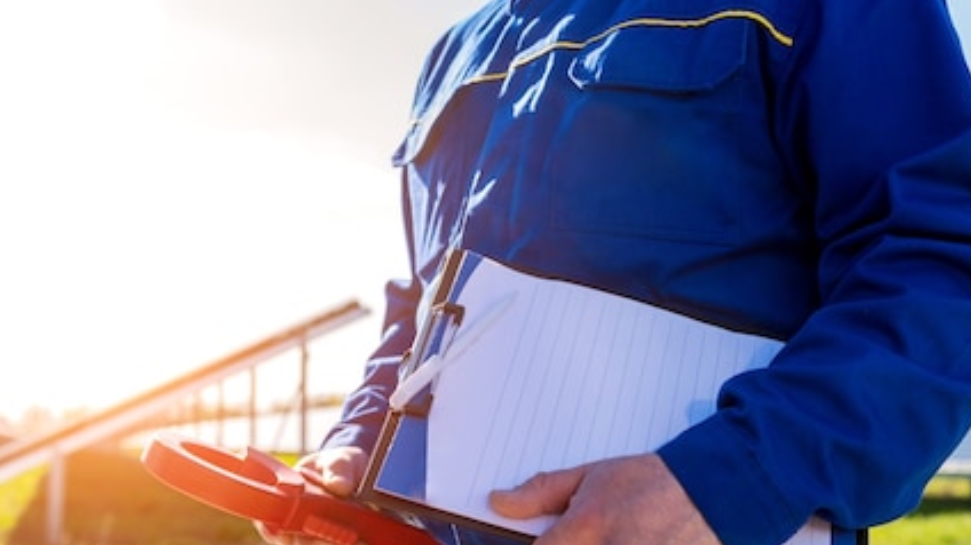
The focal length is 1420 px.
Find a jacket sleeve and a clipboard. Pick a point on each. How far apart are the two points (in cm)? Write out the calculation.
Jacket sleeve: pixel (871, 264), depth ≈ 83.8 cm
Clipboard: pixel (573, 411), depth ≈ 85.0 cm
Difference in the image plane ≈ 19.6 cm
Depth difference = 85.0 − 83.8 = 1.2 cm
Distance = √(difference in the image plane² + depth difference²) = √(19.6² + 1.2²) = 19.6 cm
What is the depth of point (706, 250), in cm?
93.6
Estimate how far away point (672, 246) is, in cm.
93.9
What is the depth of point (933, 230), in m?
0.826
